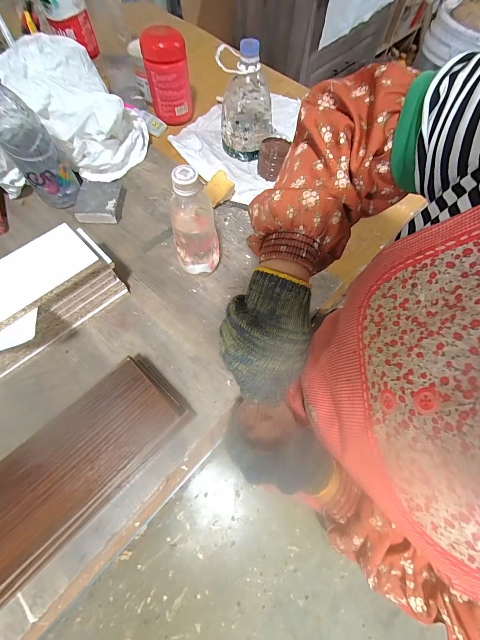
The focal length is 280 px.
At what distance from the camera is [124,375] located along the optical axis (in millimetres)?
319

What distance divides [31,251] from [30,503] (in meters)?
0.29

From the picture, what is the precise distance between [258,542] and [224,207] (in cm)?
108.1

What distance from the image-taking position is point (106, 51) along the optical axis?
25.35 inches

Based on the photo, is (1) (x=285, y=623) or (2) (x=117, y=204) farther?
(1) (x=285, y=623)

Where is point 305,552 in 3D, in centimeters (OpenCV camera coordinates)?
(22.3, 79.5, 95.9)

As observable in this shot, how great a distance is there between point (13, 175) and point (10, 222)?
81 mm

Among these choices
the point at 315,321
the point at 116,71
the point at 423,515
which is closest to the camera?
the point at 423,515

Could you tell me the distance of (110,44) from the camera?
630 mm

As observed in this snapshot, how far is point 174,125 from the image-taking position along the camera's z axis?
2.030 feet

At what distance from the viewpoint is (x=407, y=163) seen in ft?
0.75

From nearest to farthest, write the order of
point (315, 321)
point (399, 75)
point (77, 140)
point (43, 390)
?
point (399, 75), point (43, 390), point (315, 321), point (77, 140)

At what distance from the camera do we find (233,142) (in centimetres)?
54.9

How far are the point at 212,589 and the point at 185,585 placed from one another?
88 millimetres

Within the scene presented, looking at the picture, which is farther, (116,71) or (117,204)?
(116,71)

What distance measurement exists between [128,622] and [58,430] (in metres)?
0.99

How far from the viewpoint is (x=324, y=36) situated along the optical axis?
94.0cm

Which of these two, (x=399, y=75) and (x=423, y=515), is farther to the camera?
(x=399, y=75)

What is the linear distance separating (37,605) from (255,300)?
14.53 inches

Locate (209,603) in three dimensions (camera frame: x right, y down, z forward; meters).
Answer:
(-0.096, 0.896, 0.888)

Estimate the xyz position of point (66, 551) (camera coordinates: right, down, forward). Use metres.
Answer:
(-0.183, 0.244, 0.297)

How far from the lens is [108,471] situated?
11.00 inches

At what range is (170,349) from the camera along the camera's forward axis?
0.40m
